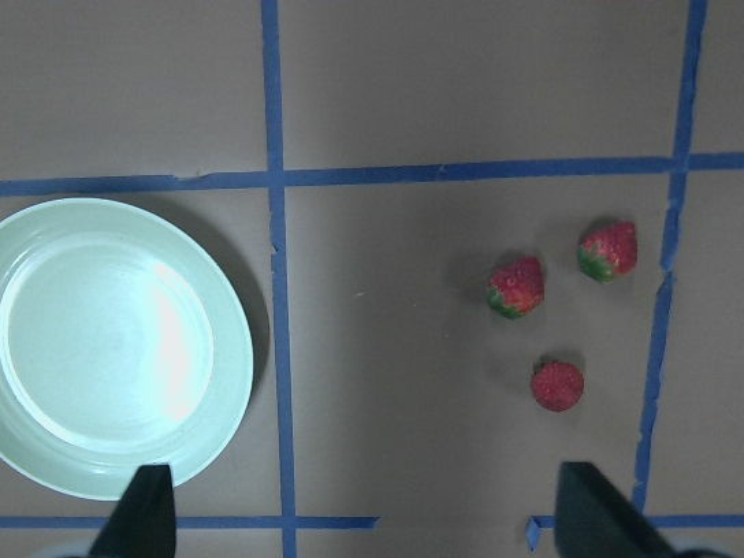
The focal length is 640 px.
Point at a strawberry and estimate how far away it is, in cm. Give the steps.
Position in the image: (609, 249)
Opposite edges: (580, 264), (636, 243)
Span in pixels = √((636 − 580)² + (264 − 243)²) = 60 px
Real span ≈ 3.3 cm
Distance from the camera = focal length × real span / span in pixels = 640 × 3.3 / 60 = 35.2 cm
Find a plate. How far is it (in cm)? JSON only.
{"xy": [97, 341], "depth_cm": 41.6}
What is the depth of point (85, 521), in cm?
46.0
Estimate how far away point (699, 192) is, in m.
0.38
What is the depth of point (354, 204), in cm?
39.0
